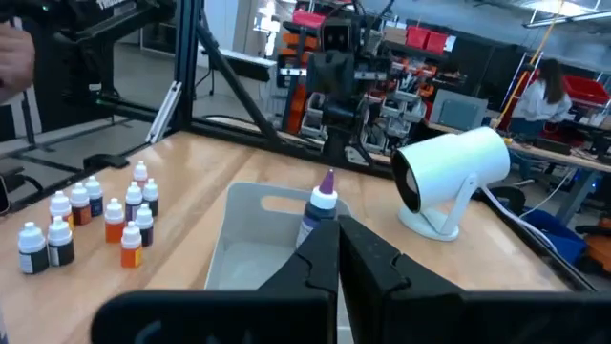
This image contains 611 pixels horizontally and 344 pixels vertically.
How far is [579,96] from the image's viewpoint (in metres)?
3.300

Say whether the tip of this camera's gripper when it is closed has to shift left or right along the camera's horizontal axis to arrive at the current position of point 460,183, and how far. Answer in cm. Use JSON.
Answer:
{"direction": "right", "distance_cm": 21.5}

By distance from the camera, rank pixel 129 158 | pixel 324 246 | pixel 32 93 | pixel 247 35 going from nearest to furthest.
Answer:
pixel 324 246 < pixel 129 158 < pixel 32 93 < pixel 247 35

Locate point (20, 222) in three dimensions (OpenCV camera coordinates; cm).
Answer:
(-30.9, 5.3, 33.1)

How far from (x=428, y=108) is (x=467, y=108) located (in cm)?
24.6

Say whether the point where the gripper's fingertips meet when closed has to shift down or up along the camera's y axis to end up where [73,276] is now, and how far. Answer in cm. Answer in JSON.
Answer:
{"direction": "down", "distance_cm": 7.7}

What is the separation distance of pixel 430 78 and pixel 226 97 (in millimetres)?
2715

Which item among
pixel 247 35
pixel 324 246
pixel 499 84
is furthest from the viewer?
pixel 247 35

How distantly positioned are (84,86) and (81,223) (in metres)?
0.487

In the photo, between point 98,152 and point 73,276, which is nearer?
point 73,276

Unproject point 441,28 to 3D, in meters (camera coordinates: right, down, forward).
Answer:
(1.828, -1.967, 4.172)

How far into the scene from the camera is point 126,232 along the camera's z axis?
0.295 m

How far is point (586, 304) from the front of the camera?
0.035m

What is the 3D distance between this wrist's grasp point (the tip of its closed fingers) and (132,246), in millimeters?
267

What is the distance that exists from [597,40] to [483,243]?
512.1 cm

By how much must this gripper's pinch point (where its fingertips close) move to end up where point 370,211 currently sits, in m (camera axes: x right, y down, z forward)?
(0.101, 0.048, 0.429)

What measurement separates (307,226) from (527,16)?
5.086 m

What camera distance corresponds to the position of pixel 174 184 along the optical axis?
18.76 inches

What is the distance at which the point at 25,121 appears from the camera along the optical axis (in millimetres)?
2087

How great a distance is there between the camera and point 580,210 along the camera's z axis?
2.908m

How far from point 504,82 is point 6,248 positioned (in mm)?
4562

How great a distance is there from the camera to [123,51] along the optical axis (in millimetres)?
5234

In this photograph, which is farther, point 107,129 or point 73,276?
point 107,129

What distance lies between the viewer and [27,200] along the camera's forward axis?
0.367m

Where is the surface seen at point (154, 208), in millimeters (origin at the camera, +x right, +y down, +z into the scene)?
(-192, 45, 388)

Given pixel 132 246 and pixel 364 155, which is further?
pixel 364 155

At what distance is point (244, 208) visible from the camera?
0.358 m
